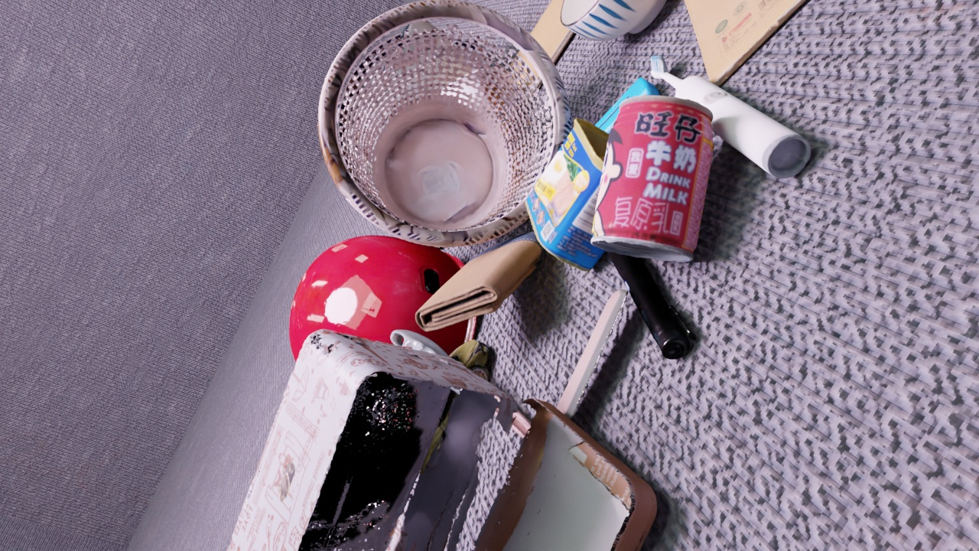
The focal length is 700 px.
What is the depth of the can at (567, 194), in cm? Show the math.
Edge pixels: (580, 119), (575, 267)
Real span: about 11.8 cm
Span in the image = sqrt((580 - 575)^2 + (267 - 119)^2) = 148 px
Distance = focal length * real span / span in the image = 700 * 11.8 / 148 = 55.8 cm
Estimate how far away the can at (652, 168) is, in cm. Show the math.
Edge pixels: (670, 96), (641, 257)
Real span: about 10.4 cm
Span in the image = sqrt((670 - 641)^2 + (257 - 96)^2) = 164 px
Distance = focal length * real span / span in the image = 700 * 10.4 / 164 = 44.4 cm
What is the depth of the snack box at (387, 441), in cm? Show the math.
Edge pixels: (369, 376), (387, 517)
Real span: about 12.5 cm
Span in the image = sqrt((387 - 369)^2 + (517 - 376)^2) = 142 px
Distance = focal length * real span / span in the image = 700 * 12.5 / 142 = 61.6 cm
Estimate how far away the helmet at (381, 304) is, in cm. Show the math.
Edge pixels: (288, 329), (473, 324)
Real span: about 20.0 cm
Span in the image = sqrt((473 - 288)^2 + (329 - 324)^2) = 185 px
Distance = focal length * real span / span in the image = 700 * 20.0 / 185 = 75.7 cm
